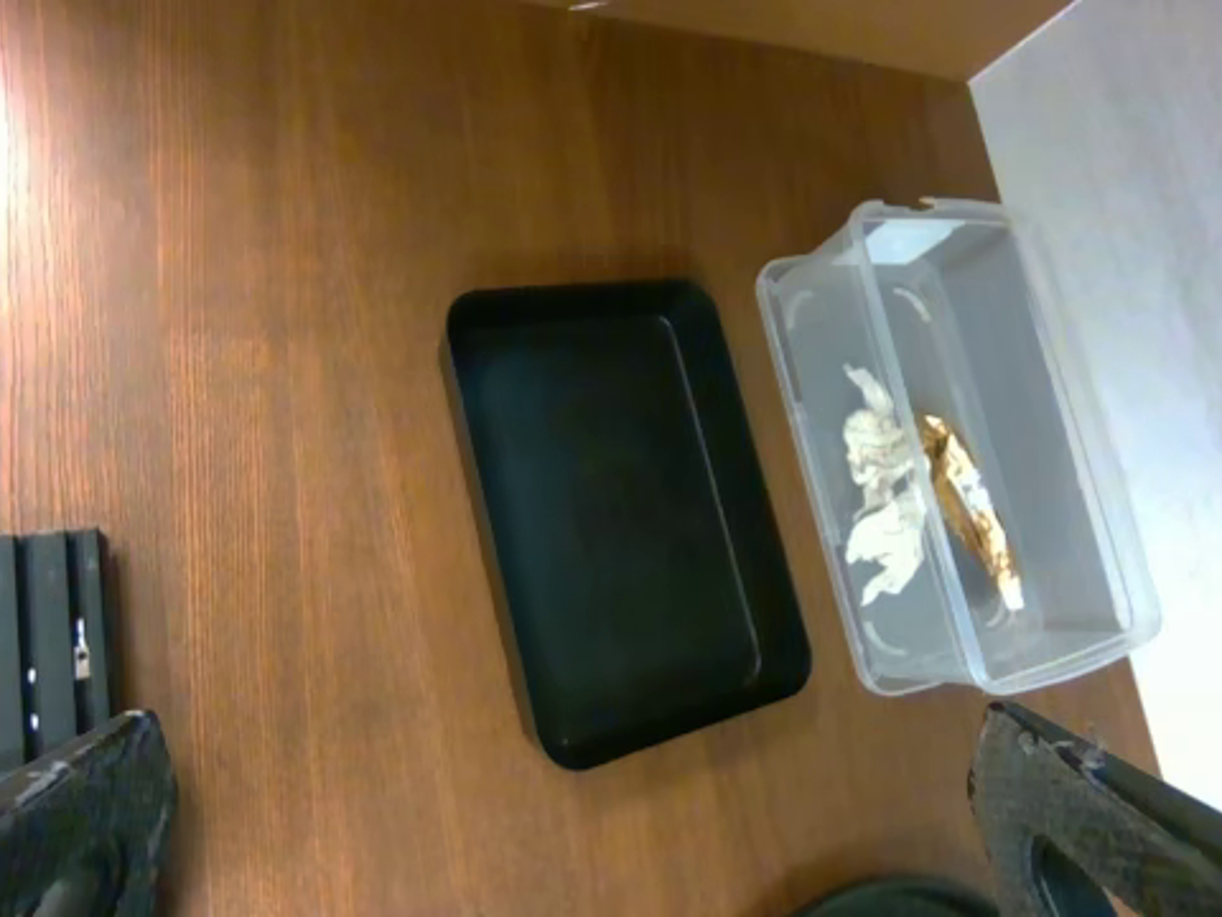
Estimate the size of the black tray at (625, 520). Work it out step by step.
True size ≈ 28.0 cm
Edge pixels: (562, 287), (681, 733)
Apparent size = sqrt((681 - 562)^2 + (733 - 287)^2) = 462 px
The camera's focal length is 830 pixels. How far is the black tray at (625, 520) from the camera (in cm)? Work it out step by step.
Distance = focal length * true size / apparent size = 830 * 28.0 / 462 = 50.3 cm
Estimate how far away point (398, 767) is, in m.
0.428
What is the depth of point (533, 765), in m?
0.457
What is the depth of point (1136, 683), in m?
0.691
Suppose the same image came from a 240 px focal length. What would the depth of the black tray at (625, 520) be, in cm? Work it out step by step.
Distance = focal length * true size / apparent size = 240 * 28.0 / 462 = 14.5 cm
